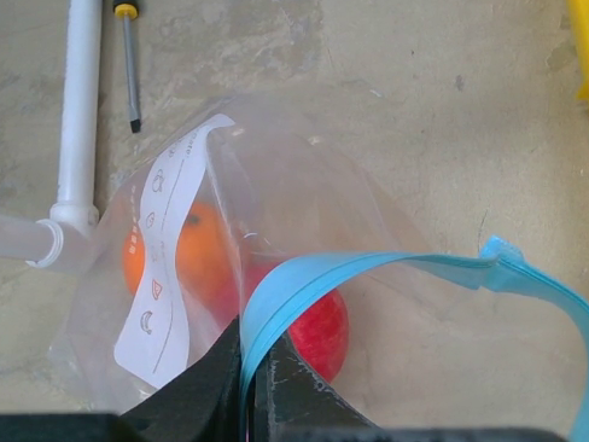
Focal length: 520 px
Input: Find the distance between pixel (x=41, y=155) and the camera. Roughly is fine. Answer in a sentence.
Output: It's 42 centimeters away.
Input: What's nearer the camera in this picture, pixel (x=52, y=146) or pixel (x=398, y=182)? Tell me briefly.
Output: Pixel (x=398, y=182), it seems.
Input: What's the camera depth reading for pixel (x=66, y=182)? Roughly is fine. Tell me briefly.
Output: Around 37 centimeters.
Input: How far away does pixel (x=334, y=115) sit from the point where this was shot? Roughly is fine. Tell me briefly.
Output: About 35 centimeters from the camera.
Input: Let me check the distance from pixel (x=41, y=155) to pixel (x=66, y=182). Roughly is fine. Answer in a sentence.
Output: It's about 7 centimeters.
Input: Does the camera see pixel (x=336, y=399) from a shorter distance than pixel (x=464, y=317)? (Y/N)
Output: Y
